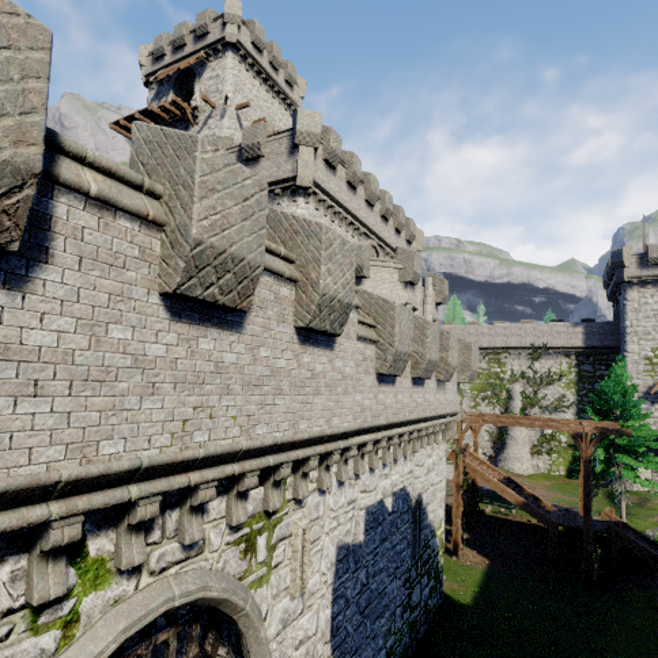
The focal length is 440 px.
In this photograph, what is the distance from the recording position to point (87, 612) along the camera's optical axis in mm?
4482

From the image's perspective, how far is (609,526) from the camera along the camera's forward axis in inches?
901

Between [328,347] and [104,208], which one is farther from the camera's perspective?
[328,347]

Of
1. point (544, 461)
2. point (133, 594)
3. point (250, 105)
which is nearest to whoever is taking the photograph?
point (133, 594)

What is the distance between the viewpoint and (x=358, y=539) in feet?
36.7

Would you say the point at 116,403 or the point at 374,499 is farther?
the point at 374,499

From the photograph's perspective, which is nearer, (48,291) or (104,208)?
(48,291)

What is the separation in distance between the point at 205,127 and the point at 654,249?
136ft

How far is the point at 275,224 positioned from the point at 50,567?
6.12 meters

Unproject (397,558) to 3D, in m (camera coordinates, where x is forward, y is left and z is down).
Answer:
(13.92, -2.17, 7.42)

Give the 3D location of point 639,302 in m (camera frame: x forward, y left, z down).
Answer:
(43.91, -29.07, -2.38)

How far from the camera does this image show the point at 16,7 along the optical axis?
10.5ft

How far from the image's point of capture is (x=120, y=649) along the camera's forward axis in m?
5.47

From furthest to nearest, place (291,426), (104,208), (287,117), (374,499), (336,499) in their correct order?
(287,117), (374,499), (336,499), (291,426), (104,208)

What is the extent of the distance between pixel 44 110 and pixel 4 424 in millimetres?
2565

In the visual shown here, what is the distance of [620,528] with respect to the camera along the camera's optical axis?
22.7 meters

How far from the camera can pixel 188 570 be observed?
5.82m

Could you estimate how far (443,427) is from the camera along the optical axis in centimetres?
1808

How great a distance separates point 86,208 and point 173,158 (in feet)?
4.34

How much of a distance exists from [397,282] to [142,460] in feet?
77.8

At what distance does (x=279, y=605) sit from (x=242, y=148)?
23406 mm

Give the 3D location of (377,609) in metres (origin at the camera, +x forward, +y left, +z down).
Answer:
(12.29, -1.36, 8.10)

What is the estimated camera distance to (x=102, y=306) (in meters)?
4.27
